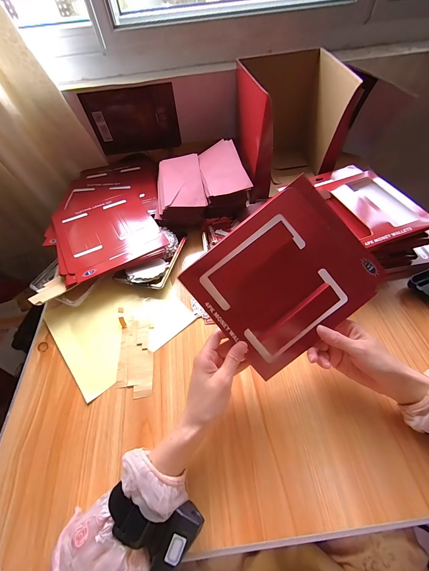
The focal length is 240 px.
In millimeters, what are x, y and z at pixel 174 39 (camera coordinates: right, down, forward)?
(-99, -609, 601)

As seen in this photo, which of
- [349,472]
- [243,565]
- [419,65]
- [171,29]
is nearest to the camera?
[349,472]

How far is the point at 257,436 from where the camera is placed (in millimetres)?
344

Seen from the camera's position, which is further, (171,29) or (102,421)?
(171,29)

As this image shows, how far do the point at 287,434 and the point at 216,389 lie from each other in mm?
136

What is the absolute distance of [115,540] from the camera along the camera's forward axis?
247 mm

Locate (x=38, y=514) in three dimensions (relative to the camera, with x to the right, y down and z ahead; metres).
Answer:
(-0.225, 0.293, 0.311)

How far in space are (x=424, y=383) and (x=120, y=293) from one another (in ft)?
1.668

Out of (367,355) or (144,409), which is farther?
(144,409)

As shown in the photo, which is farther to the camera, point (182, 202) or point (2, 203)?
point (2, 203)

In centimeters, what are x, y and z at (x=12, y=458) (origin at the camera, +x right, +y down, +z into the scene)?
(-29.0, 24.9, 34.9)

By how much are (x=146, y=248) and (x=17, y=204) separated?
0.482m

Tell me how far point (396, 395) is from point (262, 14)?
85.7cm

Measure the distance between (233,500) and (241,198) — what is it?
21.41 inches

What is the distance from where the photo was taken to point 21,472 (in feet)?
1.115

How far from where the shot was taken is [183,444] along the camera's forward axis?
0.934ft

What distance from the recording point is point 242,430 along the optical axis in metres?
0.349

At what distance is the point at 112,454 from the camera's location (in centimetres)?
34.4

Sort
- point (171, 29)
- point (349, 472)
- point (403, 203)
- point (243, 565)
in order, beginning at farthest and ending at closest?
point (171, 29), point (403, 203), point (243, 565), point (349, 472)

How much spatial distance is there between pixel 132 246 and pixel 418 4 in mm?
929

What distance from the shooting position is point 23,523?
12.11 inches

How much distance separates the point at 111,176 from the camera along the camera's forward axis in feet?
2.314

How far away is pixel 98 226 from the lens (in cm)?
56.2
